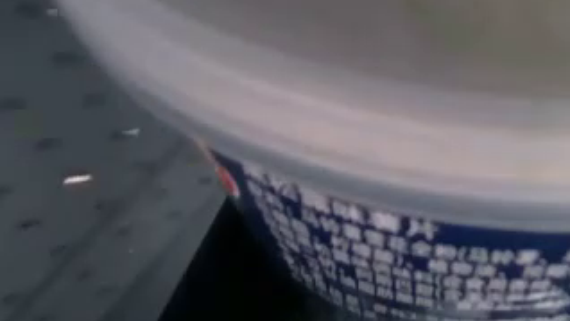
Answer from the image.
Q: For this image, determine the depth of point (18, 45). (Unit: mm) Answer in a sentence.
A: I'd say 218 millimeters.
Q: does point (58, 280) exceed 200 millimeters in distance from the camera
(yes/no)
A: Yes.
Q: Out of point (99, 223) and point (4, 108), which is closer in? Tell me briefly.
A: Point (4, 108), it seems.
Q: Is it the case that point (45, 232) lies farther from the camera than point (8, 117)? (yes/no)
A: Yes.
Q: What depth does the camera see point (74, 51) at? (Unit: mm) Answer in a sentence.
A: The depth is 235 millimeters.
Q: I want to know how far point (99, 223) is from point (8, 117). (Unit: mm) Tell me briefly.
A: Close to 74 millimeters.
